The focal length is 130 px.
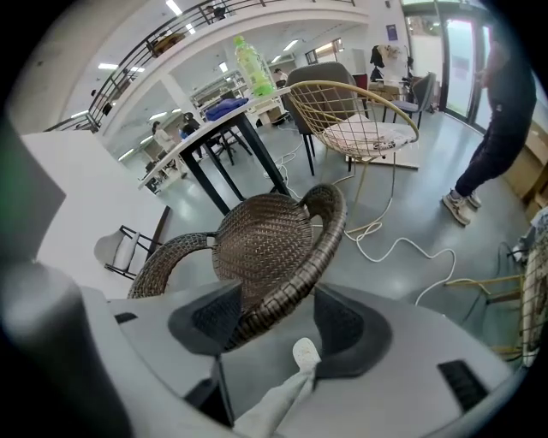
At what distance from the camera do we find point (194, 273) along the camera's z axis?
0.938 meters

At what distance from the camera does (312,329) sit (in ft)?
1.671

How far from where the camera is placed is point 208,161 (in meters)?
2.806

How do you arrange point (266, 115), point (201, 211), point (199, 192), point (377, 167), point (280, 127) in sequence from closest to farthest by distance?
point (377, 167) < point (201, 211) < point (199, 192) < point (280, 127) < point (266, 115)

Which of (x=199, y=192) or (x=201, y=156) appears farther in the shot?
(x=201, y=156)

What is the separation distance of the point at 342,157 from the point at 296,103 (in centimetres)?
87.7

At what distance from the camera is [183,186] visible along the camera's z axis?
7.911 ft

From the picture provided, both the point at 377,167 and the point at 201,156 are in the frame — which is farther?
the point at 201,156

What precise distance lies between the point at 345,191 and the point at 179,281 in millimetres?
1608

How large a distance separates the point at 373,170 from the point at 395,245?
2.195 feet

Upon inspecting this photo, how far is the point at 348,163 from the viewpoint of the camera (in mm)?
952

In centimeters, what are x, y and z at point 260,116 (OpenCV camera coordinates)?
(-44.8, -274.9, 290.5)

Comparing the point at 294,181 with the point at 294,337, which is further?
the point at 294,181

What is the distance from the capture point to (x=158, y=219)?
5.422 ft

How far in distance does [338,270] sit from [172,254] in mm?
741

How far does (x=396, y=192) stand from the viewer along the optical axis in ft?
2.381

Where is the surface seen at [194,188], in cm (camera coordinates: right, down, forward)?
(-146.4, -54.6, 202.9)

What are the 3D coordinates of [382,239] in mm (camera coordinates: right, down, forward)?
(602, 118, 619)

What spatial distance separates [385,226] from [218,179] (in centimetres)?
207.9

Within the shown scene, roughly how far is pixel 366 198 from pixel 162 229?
2.619 m

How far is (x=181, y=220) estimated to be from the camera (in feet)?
5.084

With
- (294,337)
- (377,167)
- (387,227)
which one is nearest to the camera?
(294,337)

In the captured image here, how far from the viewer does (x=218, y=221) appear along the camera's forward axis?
1.212 meters
